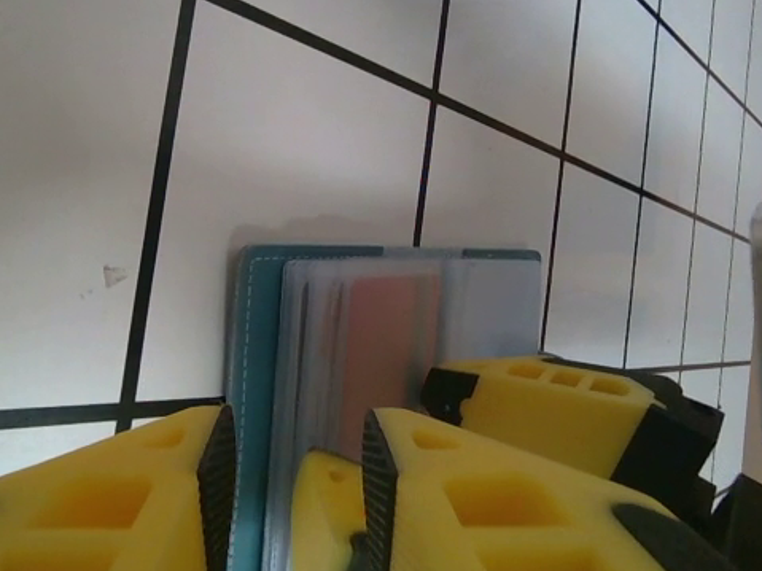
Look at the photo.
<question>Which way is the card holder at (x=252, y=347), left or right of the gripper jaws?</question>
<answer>Going by the photo, left.</answer>
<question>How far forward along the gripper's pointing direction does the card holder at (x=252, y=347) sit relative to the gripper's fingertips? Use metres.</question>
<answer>About 0.058 meters along the axis.</answer>
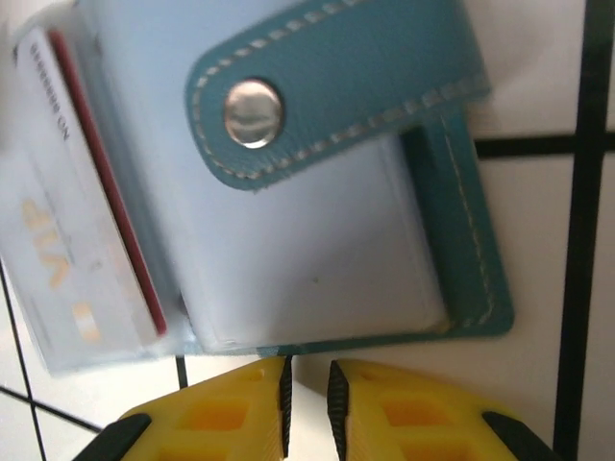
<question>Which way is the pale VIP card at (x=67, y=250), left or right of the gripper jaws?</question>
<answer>Going by the photo, left.</answer>
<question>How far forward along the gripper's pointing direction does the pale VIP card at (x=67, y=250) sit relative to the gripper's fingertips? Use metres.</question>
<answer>About 0.024 meters along the axis.</answer>
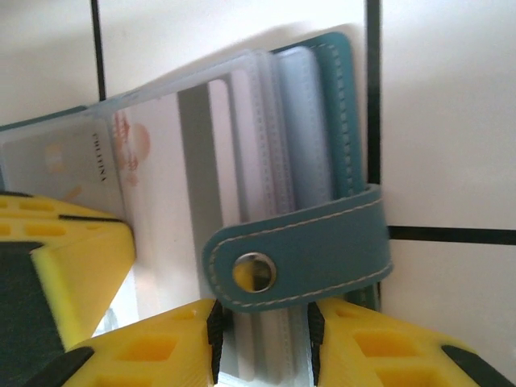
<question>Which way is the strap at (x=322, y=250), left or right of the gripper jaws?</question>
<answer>Going by the photo, right.</answer>
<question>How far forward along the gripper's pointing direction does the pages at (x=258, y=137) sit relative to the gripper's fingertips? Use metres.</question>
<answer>About 0.015 meters along the axis.</answer>
